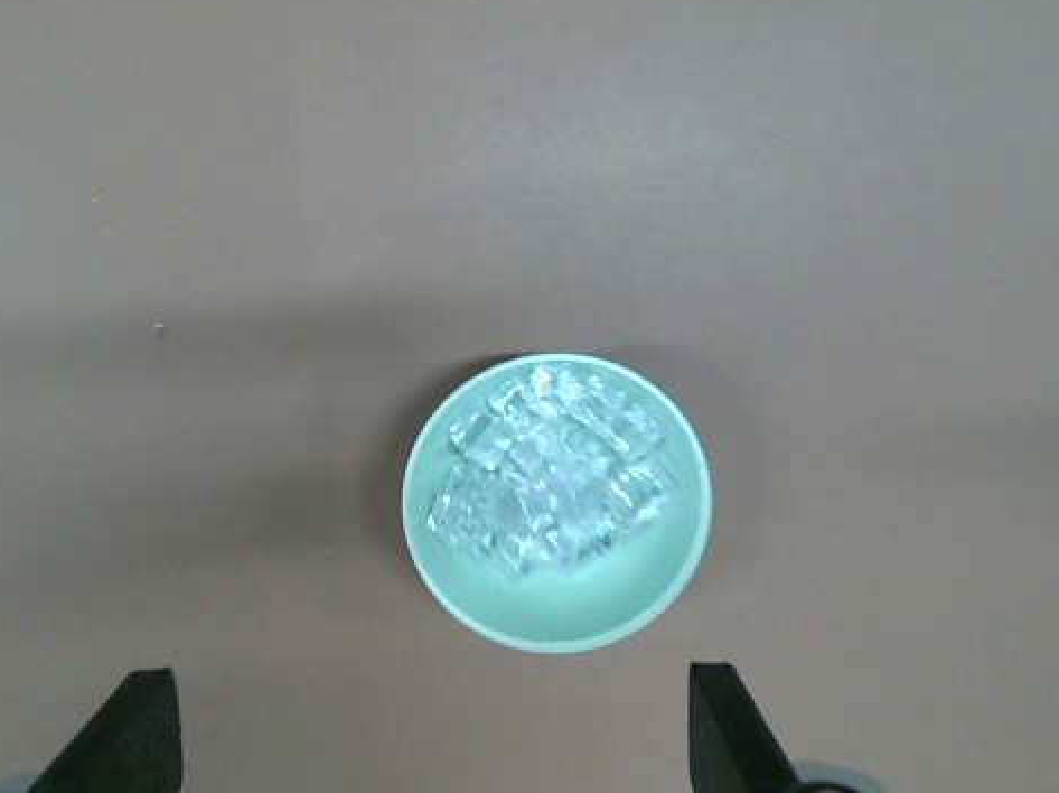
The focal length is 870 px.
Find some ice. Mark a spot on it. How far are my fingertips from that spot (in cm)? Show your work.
Where the fingertips would meet: at (433, 682), depth ≈ 16.4 cm
Ice: at (558, 476), depth ≈ 39.7 cm
Forward = object depth - fingertip depth = 39.7 - 16.4 = 23.3 cm
Right of the fingertips ≈ 4.2 cm
Down from the fingertips ≈ -1.0 cm
Distance = √(forward² + right² + down²) = √(23.3² + 4.2² + (-1.0)²) = 23.7 cm
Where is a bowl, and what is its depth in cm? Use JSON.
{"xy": [603, 610], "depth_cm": 39.5}
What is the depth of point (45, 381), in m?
0.420
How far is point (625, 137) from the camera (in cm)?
40.3
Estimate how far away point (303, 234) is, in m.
0.410
